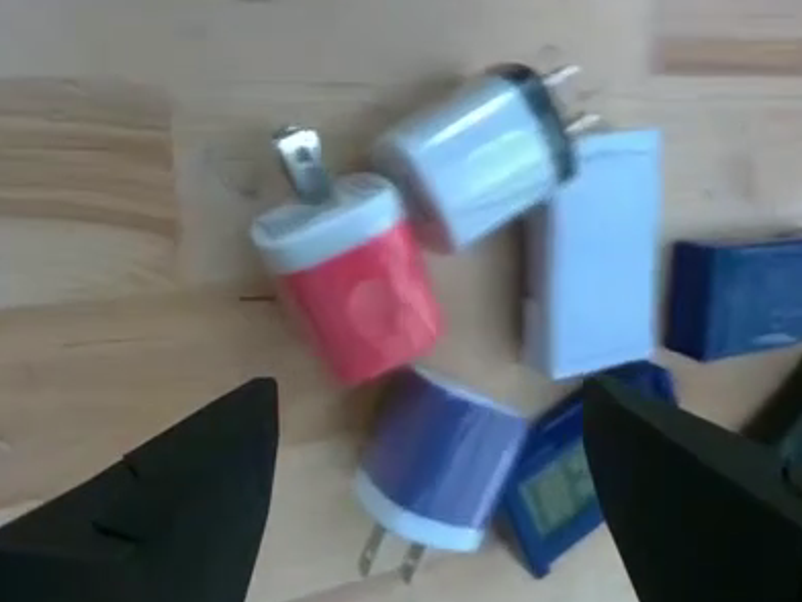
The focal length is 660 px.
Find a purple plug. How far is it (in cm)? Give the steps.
Position in the image: (430, 463)
Edge pixels: (360, 457), (489, 514)
Span in pixels = √((489 − 360)² + (514 − 457)²) = 141 px
True span ≈ 3.3 cm
Depth = focal length × true span / span in pixels = 660 × 3.3 / 141 = 15.4 cm
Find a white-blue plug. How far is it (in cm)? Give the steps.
Position in the image: (471, 158)
Edge pixels: (459, 90), (529, 208)
Span in pixels = √((529 − 459)² + (208 − 90)²) = 137 px
True span ≈ 2.8 cm
Depth = focal length × true span / span in pixels = 660 × 2.8 / 137 = 13.5 cm
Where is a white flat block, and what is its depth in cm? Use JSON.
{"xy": [598, 259], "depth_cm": 16.6}
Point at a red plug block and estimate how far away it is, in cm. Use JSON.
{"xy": [350, 293], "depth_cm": 12.7}
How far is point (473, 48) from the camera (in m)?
0.157
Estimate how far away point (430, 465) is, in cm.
14.6
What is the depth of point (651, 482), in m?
0.085
